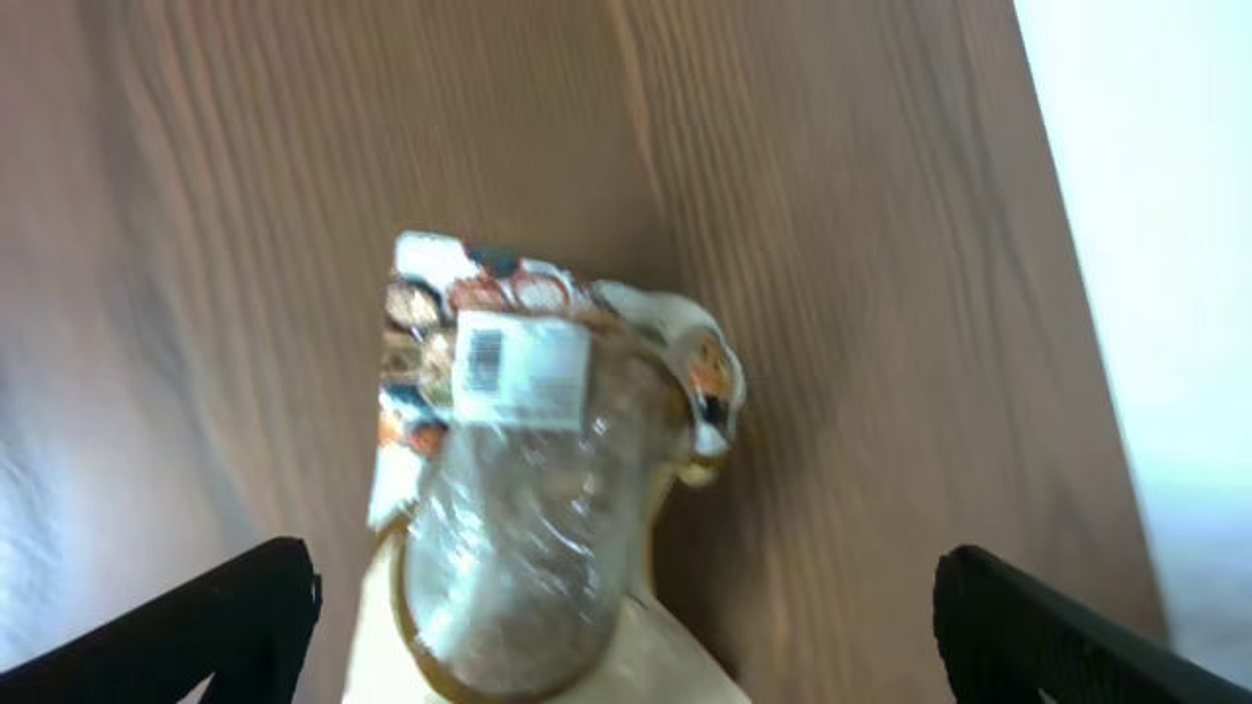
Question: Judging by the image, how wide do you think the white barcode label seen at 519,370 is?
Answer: 5 centimetres

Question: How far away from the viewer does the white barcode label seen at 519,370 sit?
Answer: 23 centimetres

